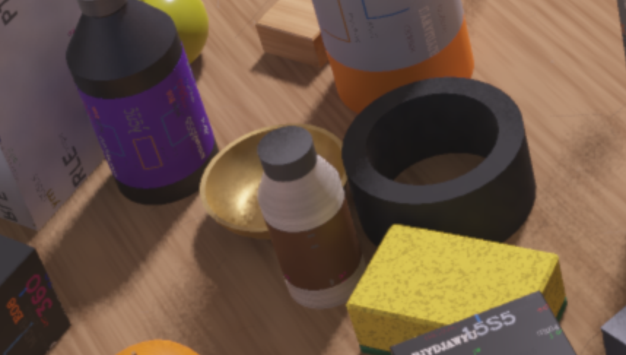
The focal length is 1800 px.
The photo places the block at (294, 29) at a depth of 115.6 centimetres.
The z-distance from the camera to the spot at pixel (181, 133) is 107.3 centimetres.
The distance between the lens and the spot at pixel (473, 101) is 103.6 centimetres.
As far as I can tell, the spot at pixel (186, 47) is 116.4 centimetres from the camera.
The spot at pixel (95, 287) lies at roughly 106.1 centimetres from the camera.
